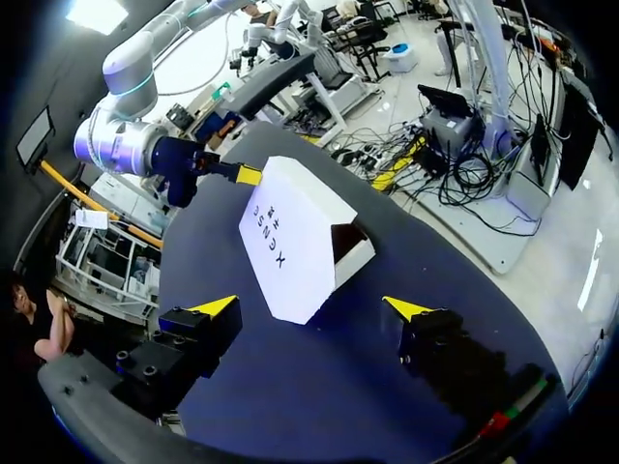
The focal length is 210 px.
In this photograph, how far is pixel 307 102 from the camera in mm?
1855

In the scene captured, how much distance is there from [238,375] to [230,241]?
0.272m

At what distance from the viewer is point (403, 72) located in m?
1.650

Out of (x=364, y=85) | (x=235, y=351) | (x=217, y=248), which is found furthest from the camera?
(x=364, y=85)

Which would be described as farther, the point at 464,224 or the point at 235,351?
the point at 464,224

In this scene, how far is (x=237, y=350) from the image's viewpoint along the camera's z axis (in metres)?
0.278

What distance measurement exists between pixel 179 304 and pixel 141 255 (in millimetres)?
3323

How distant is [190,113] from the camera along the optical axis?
10.705 ft

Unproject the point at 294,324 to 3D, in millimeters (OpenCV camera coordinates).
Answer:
(-23, 131, 252)

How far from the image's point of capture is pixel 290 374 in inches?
8.59

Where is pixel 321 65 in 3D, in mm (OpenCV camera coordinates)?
(96, -1504, 1459)

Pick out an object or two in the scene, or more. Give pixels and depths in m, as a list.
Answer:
- box [289, 233]: 0.227 m

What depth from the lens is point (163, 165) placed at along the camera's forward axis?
0.249m

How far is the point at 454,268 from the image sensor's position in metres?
0.180

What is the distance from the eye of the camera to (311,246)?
19.7 centimetres

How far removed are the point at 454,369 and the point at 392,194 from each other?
1113 mm

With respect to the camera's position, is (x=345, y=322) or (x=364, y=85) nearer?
(x=345, y=322)

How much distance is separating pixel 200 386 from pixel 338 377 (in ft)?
1.038
